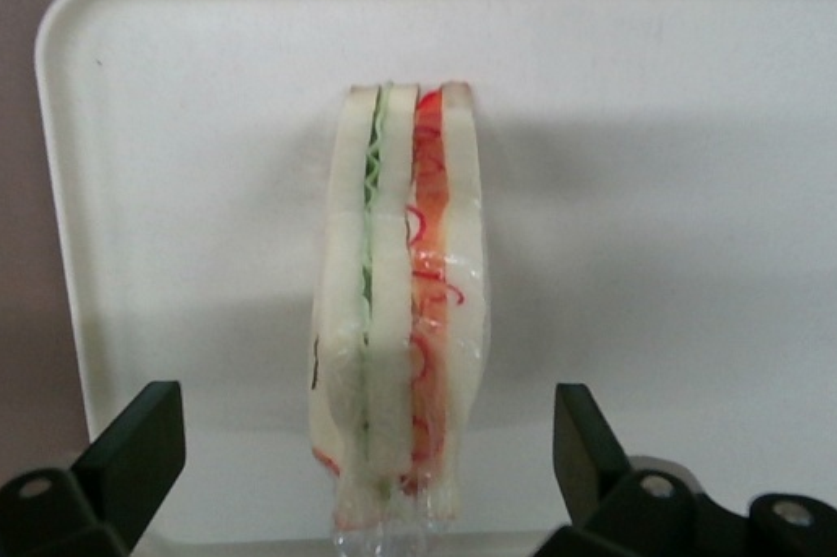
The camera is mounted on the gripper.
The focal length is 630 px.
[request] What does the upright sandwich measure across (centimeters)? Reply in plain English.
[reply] To grasp the upright sandwich, the gripper must open about 5.2 centimeters.
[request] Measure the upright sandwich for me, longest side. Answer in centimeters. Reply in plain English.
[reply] The length of the upright sandwich is about 15.0 centimeters.
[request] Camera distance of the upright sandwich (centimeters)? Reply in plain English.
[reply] The estimated depth of the upright sandwich from the camera is 17.7 centimeters.
